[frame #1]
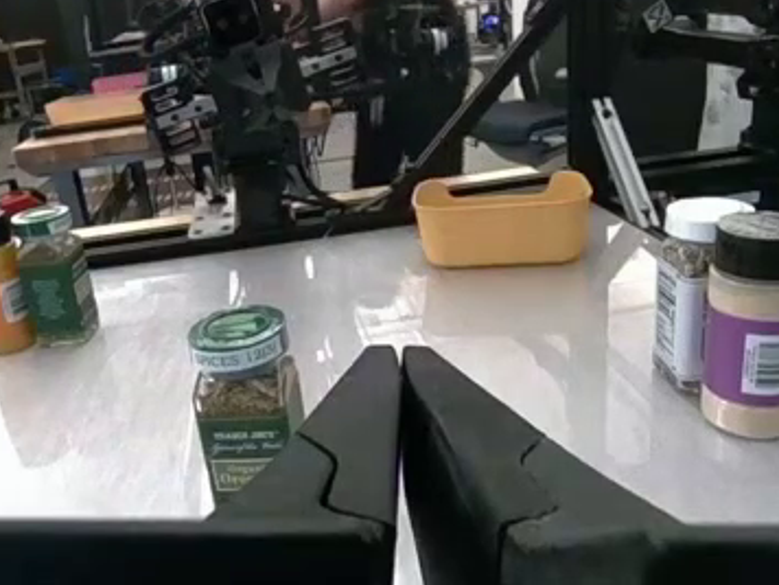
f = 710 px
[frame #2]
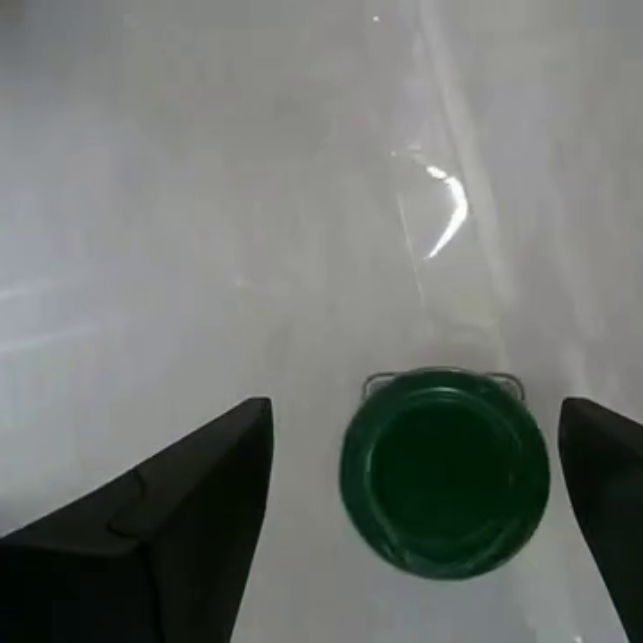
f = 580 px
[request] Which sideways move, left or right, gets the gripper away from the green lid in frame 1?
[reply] Right
